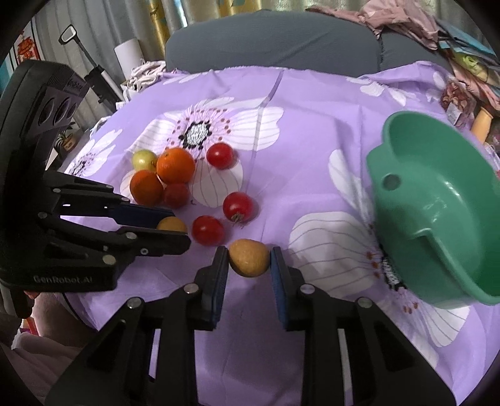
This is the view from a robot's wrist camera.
What width must the gripper clear to close on the small red tomato at x=207, y=230?
(1) 51 millimeters
(2) 13 millimeters
(3) 26 millimeters
3
At what distance from the camera does the small orange fruit at x=176, y=165 appear?
(1) 48 millimeters
(2) 96 millimeters
(3) 191 millimeters
(4) 381 millimeters
3
How far into the scene is the small red tomato at x=207, y=230, counting from the camera?
(1) 290 millimeters
(2) 146 millimeters
(3) 575 millimeters
(4) 74 millimeters
2
